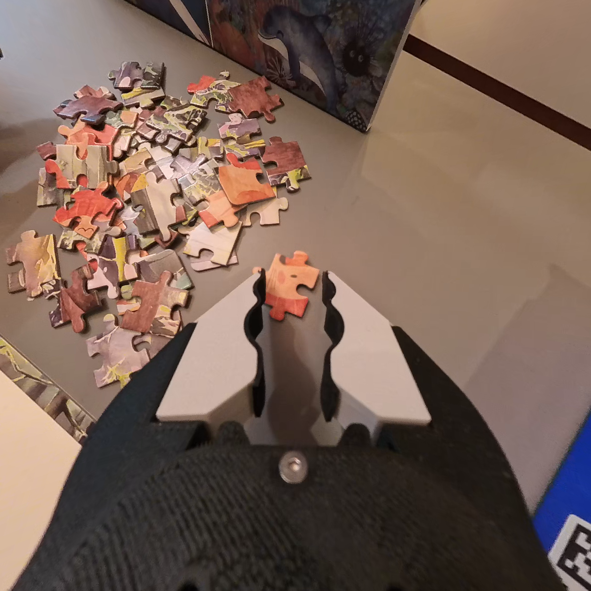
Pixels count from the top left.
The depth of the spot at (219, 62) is 209 mm.
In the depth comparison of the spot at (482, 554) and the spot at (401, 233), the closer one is the spot at (482, 554).
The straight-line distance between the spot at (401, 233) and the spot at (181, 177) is 162 mm.
